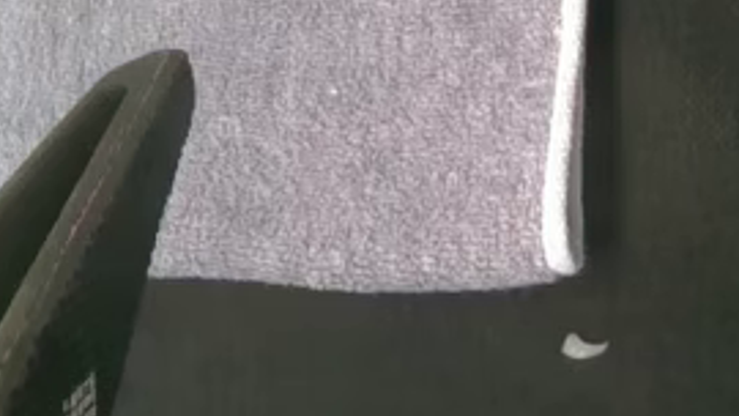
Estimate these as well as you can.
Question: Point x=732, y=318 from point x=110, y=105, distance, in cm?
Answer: ~16 centimetres

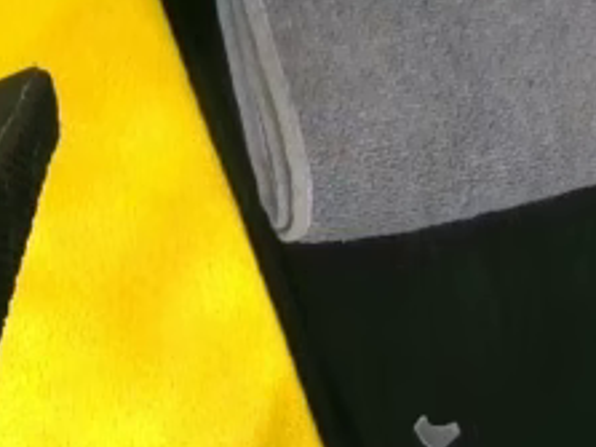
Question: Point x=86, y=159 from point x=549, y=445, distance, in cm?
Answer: ~17 centimetres

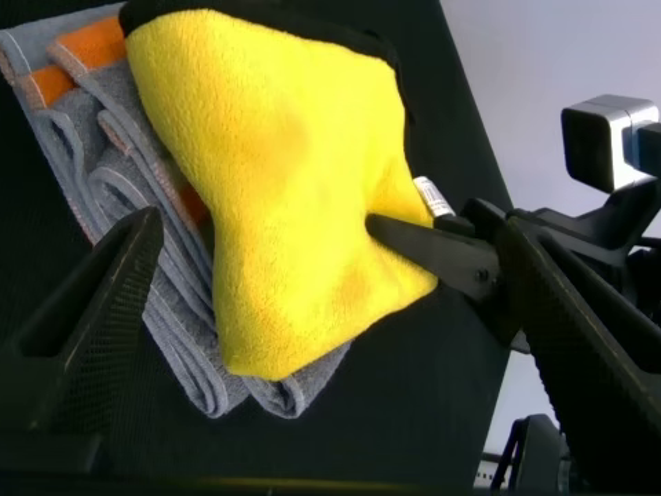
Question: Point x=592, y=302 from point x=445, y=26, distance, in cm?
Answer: ~54 centimetres

